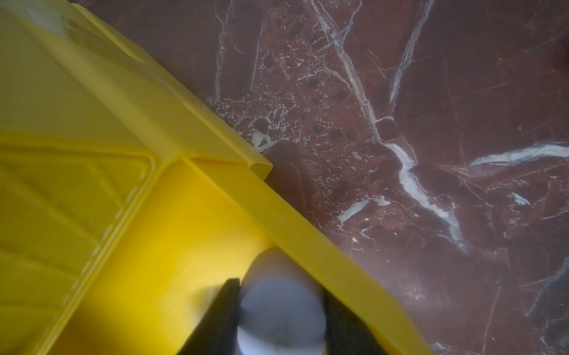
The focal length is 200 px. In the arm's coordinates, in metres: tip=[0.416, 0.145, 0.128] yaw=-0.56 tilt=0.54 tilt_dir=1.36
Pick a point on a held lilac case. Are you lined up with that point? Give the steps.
Held lilac case: at (282, 317)
Going straight down, the gripper lands at: (280, 288)
Error right in the image ≈ 0.005 m
Error up in the image ≈ -0.002 m
Image right, in the arm's axes = (cos(yaw), sin(yaw)) = (cos(-0.56), sin(-0.56)) = (0.847, -0.531)
Image up, in the arm's axes = (-sin(yaw), cos(yaw)) = (0.531, 0.847)
Move = error right * image right + error up * image up = 0.005 * (0.847, -0.531) + (-0.002) * (0.531, 0.847) = (0.003, -0.004) m
Goal = tip + move = (0.416, 0.145) + (0.003, -0.004) = (0.419, 0.141) m
Distance to move = sqrt(0.003^2 + (-0.004)^2) = 0.005 m
Lined up (within 0.02 m)? 0.005 < 0.02, so yes
